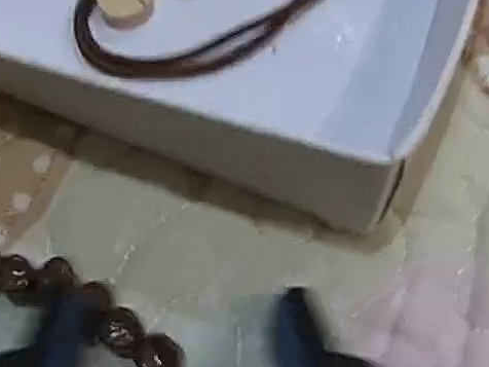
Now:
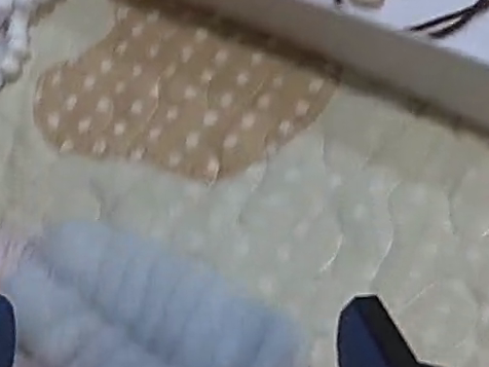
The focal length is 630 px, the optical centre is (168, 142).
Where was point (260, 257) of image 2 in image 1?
out of view
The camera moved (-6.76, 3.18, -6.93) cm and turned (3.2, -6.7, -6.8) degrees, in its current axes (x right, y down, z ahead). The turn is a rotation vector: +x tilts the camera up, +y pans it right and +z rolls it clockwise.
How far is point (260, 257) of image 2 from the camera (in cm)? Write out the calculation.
In image 1: out of view, so can't triangulate
Estimated depth ≈ 19.4 cm
